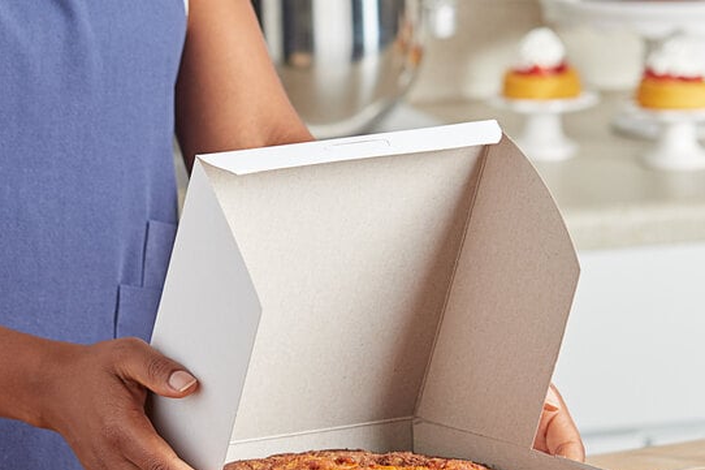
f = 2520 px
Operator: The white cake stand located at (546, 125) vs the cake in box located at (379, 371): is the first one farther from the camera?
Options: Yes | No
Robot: Yes
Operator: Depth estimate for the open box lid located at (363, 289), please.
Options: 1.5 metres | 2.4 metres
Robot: 1.5 metres
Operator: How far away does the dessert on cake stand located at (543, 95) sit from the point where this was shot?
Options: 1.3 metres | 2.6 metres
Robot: 2.6 metres
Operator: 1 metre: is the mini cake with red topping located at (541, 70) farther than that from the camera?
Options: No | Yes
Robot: Yes
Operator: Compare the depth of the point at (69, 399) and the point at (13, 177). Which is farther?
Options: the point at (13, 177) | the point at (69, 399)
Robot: the point at (13, 177)
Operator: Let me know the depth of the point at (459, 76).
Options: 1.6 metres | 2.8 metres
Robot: 2.8 metres
